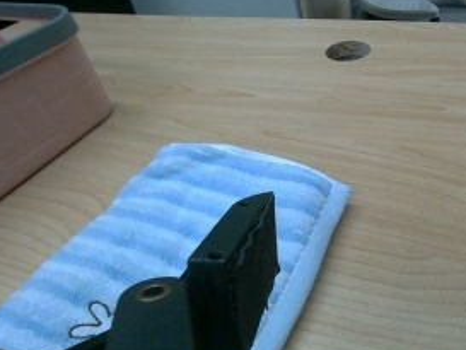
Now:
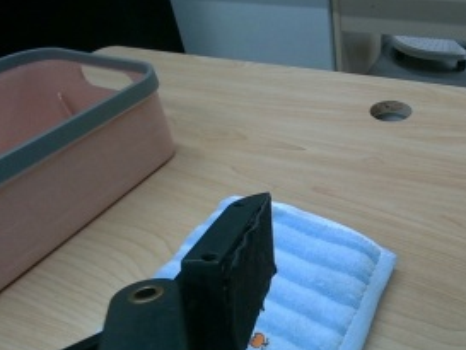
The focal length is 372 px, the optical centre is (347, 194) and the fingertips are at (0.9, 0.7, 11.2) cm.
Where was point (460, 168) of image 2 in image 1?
[422, 99]
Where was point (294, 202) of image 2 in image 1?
[239, 144]
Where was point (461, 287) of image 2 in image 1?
[423, 216]
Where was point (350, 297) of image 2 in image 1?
[298, 233]
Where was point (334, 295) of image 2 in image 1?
[280, 232]
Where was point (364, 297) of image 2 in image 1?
[313, 232]
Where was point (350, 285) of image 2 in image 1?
[297, 220]
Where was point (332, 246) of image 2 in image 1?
[277, 183]
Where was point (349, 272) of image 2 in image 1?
[295, 207]
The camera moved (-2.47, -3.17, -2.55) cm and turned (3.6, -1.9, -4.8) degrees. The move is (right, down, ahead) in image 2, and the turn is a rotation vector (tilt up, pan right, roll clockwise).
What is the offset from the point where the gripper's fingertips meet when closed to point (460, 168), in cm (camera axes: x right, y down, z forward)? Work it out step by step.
In image 1: (422, 99)
Lens distortion: small
With the camera's turn undone = (422, 99) rotated by (-3.6, 1.9, 4.8) degrees = (441, 130)
Shift in y = 130 - 168 = -38 px
Pixels from centre = 130 - 194 = -64 px
Depth = (focal length × move down - pixels from centre × move ahead) / shift = (372 × (-3.17) - (-64) × (-2.55)) / (-38) = (-1179.24 - 163.2) / (-38) = -1342.44 / (-38) = 35.3 cm
Right of the camera = (x - centre x) × depth / focal length = (460 - 347) × 35.3 / 372 = 10.7 cm
Down from the camera = (y - centre y) × depth / focal length = (168 - 194) × 35.3 / 372 = -2.5 cm
From the fingertips = (right, down, depth) - fingertips = (10.7, -2.5, 35.3) - (0.9, 0.7, 11.2) = (9.8, -3.2, 24.1) cm
Is that point where the fingertips would close? no
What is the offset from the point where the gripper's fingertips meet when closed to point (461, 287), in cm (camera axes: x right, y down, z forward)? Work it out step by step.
In image 1: (423, 216)
Lens distortion: small
With the camera's turn undone = (423, 216) rotated by (-3.6, 1.9, 4.8) degrees = (433, 247)
Shift in y = 247 - 287 = -40 px
Pixels from centre = 247 - 194 = 53 px
Depth = (focal length × move down - pixels from centre × move ahead) / shift = (372 × (-3.17) - 53 × (-2.55)) / (-40) = (-1179.24 - (-135.15)) / (-40) = -1044.09 / (-40) = 26.1 cm
Right of the camera = (x - centre x) × depth / focal length = (461 - 347) × 26.1 / 372 = 8.0 cm
Down from the camera = (y - centre y) × depth / focal length = (287 - 194) × 26.1 / 372 = 6.5 cm
From the fingertips = (right, down, depth) - fingertips = (8.0, 6.5, 26.1) - (0.9, 0.7, 11.2) = (7.1, 5.8, 14.9) cm
Is that point where the fingertips would close? no
